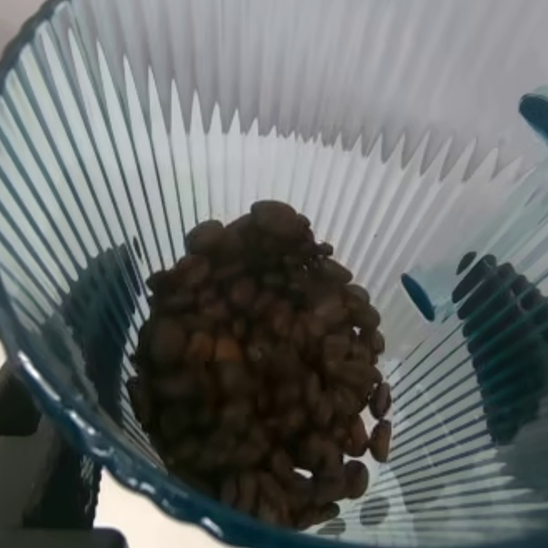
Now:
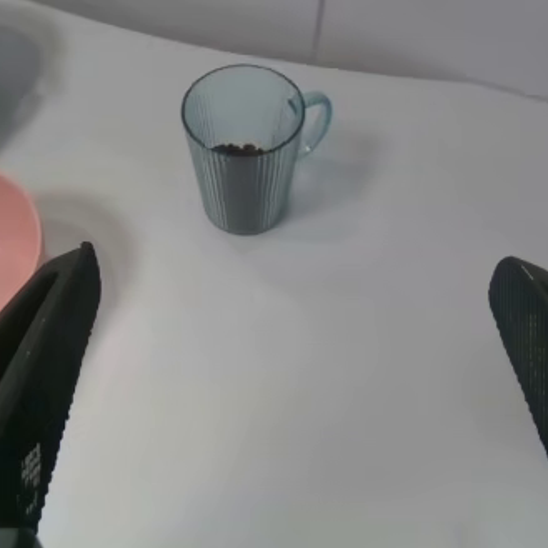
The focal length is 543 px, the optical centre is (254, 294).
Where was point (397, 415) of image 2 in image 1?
out of view
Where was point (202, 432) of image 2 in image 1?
out of view
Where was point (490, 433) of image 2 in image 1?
out of view
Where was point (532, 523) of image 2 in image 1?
out of view
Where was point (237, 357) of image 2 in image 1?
out of view
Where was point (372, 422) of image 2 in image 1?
out of view
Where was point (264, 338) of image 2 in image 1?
out of view
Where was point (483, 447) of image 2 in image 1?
out of view
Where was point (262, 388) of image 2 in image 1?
out of view
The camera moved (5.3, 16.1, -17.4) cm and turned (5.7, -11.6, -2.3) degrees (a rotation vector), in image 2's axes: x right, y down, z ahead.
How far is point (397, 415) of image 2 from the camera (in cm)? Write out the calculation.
Same point in image 1: out of view, so can't triangulate
Estimated depth ~ 38.9 cm
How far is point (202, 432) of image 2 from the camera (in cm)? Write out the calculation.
Same point in image 1: out of view, so can't triangulate
Estimated depth ~ 38.1 cm
